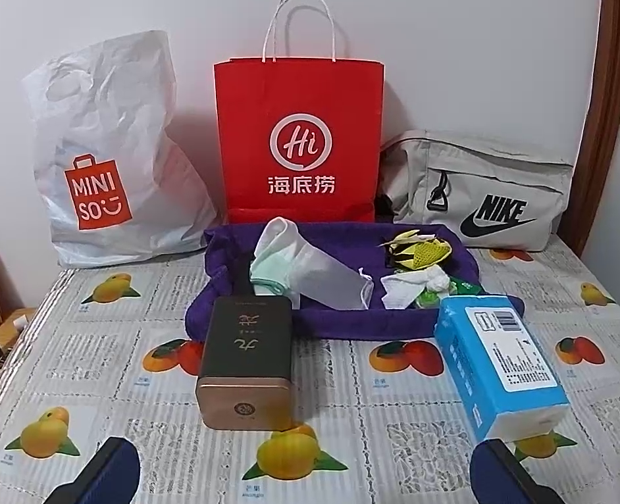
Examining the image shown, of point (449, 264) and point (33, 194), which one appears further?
point (33, 194)

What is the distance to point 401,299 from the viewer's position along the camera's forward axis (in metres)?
0.48

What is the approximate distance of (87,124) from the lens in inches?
16.89

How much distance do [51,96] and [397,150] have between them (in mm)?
509

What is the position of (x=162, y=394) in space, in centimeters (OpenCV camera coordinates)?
(-14.7, 13.7, 36.3)

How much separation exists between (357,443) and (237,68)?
0.47 metres

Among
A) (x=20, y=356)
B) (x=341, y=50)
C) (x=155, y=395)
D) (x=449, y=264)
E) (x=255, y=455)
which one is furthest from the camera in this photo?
(x=341, y=50)

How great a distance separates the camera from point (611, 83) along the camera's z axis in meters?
0.60

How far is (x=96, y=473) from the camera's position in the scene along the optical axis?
7.6 cm

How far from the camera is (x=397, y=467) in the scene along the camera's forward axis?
30.2 cm

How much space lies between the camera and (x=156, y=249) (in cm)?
54.2

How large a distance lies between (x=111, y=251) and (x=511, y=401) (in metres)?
0.53

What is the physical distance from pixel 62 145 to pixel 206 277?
0.27m

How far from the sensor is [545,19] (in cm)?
57.8

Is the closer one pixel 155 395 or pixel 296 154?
pixel 155 395

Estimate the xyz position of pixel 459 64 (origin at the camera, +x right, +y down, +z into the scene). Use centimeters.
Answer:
(25.9, -34.2, 62.9)

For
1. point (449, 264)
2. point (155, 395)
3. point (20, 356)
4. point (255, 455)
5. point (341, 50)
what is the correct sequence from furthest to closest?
point (341, 50), point (449, 264), point (20, 356), point (155, 395), point (255, 455)

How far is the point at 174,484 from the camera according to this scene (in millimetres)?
277

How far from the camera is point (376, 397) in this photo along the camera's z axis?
1.222 ft

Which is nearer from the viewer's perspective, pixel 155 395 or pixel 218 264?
pixel 155 395

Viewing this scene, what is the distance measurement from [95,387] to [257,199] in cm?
34.9

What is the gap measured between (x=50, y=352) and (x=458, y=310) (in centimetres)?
47.0

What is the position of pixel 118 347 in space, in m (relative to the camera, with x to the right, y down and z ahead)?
(-0.220, 0.103, 0.417)
